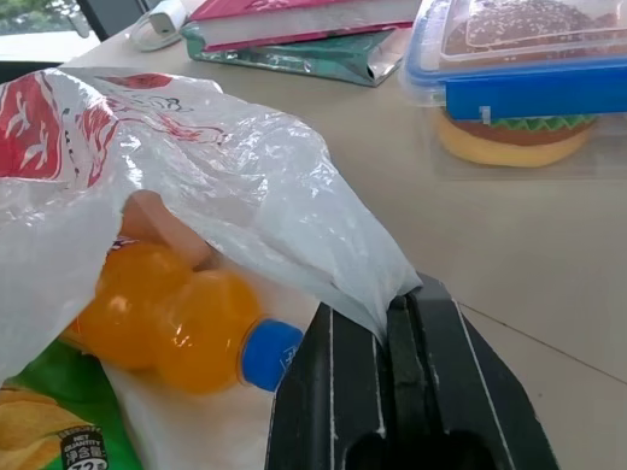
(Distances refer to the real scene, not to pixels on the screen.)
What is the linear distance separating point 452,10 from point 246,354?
239mm

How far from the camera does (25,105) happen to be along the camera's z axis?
19.5cm

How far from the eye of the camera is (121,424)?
174 mm

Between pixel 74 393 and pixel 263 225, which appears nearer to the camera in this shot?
pixel 263 225

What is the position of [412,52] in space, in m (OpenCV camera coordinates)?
(0.055, -0.101, 0.263)

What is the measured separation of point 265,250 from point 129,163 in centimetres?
5.8

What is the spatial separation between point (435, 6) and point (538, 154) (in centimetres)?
11.6

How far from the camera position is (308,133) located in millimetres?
124

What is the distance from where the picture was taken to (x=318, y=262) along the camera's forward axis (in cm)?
7.5

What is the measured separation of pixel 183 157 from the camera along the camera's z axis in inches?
4.79

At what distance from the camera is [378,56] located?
390 mm

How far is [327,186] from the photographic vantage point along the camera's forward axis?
0.093 metres

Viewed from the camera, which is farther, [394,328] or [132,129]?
[132,129]

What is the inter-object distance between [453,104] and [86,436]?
220mm

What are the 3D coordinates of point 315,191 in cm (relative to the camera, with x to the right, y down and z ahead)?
(0.0, -0.8, 9.1)

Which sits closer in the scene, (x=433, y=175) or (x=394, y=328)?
(x=394, y=328)

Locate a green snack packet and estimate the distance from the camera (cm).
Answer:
(31, 463), 15.9 cm

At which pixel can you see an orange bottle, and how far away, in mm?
(177, 318), 178 mm

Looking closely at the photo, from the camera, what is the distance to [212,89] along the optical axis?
0.570 feet
